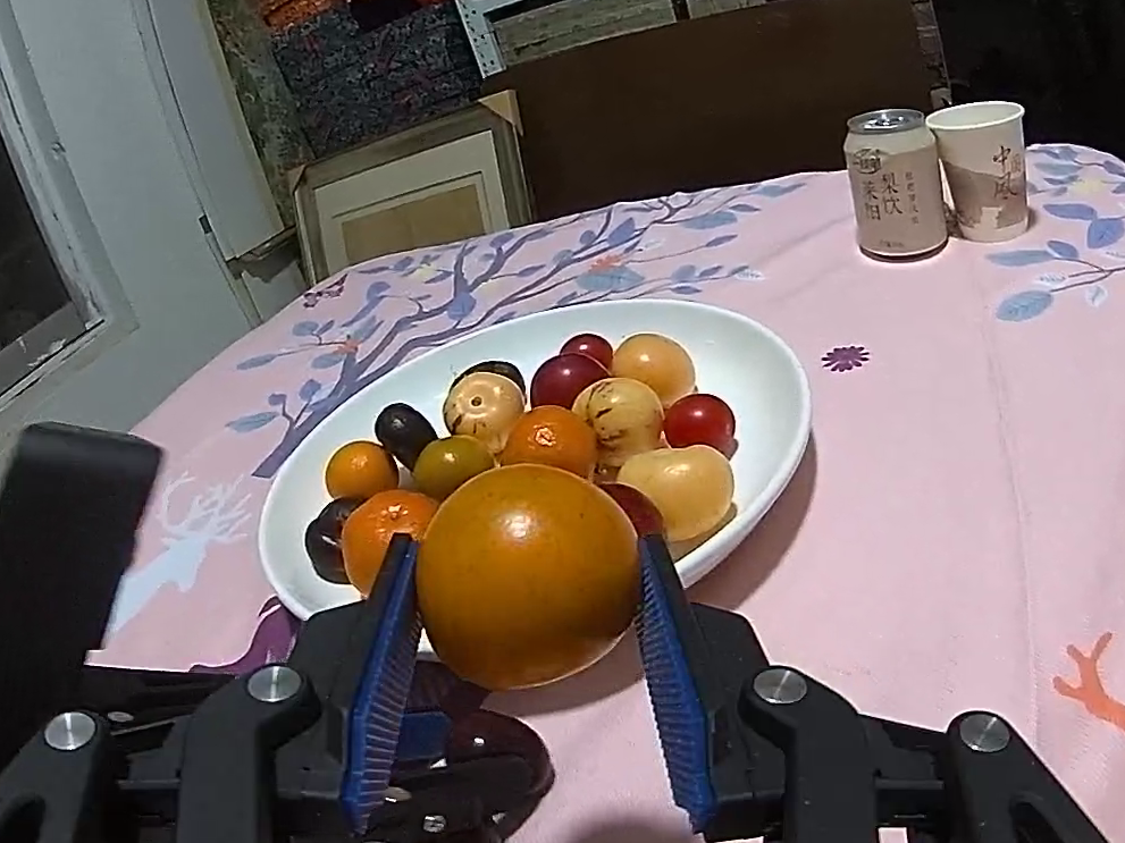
Question: What's the actual width across the orange at <528, 558> (mm)? A rough figure will do. Spell it out.
Answer: Thirty-five millimetres

Question: Check which of the dark fruit at <402, 430> and the can is farther from the camera.
Answer: The can

Question: what is distance between the paper cup at <982, 134> and the dark fruit at <402, 430>
In mm, please. A rough figure will do. Spell it out.
Answer: Three hundred eighty-four millimetres

